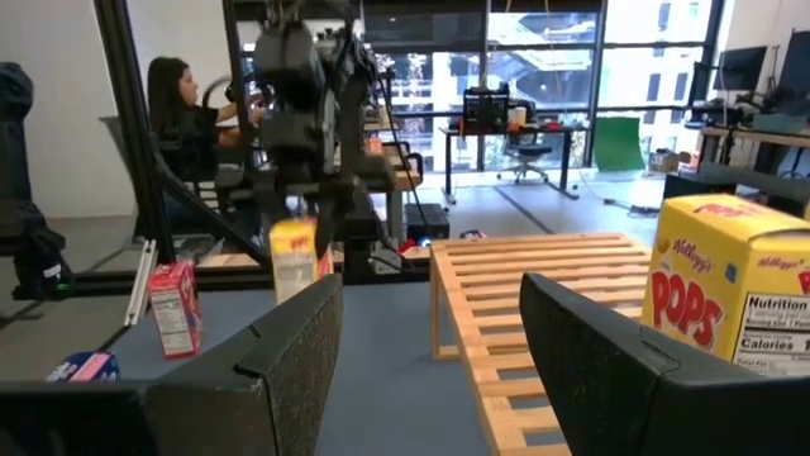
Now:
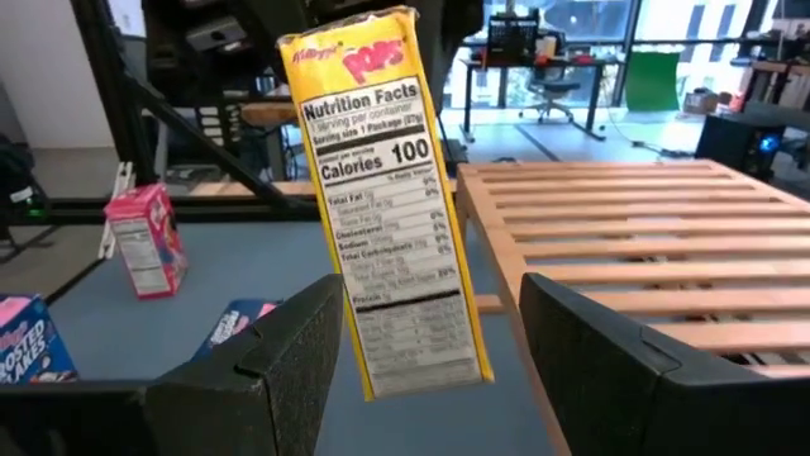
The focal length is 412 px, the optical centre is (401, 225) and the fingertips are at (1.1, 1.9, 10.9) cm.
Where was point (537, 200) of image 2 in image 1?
[487, 268]
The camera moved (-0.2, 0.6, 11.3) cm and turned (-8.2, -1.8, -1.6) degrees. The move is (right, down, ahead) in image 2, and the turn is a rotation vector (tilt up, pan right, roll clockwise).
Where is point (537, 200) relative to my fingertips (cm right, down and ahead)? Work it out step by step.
Same point in image 1: (487, 268)
Lens distortion: small
Without the rotation = (487, 268) rotated by (8.2, 1.8, 1.6) degrees = (500, 212)
Disparity in x = 500 - 537 = -37 px
Pixels from centre = 500 - 401 = 99 px
Depth = (focal length × move right - pixels from centre × move ahead) / disparity = (412 × (-0.2) - 99 × 11.3) / (-37) = (-82.4 - 1118.7) / (-37) = -1201.1 / (-37) = 32.5 cm
Right of the camera = (x - centre x) × depth / focal length = (537 - 401) × 32.5 / 412 = 10.7 cm
Down from the camera = (y - centre y) × depth / focal length = (200 - 225) × 32.5 / 412 = -2.0 cm
From the fingertips = (right, down, depth) - fingertips = (10.7, -2.0, 32.5) - (1.1, 1.9, 10.9) = (9.6, -3.9, 21.6) cm
If I closed now, would that point be between the fingertips? no
